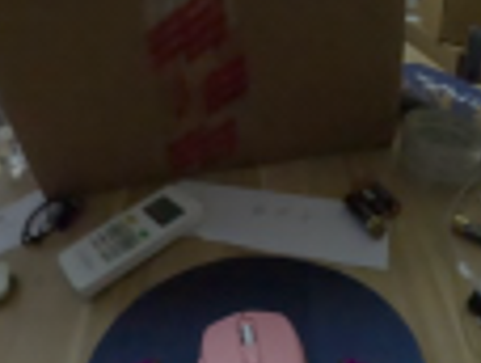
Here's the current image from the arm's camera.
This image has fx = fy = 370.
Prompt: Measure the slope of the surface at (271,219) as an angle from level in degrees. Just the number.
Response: 1

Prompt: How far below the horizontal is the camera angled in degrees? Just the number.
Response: 36

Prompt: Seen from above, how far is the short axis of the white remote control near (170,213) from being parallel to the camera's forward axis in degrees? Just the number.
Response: 43

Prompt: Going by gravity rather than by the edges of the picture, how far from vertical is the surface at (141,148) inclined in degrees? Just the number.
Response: 3

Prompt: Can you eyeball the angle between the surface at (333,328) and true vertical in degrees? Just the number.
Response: 89

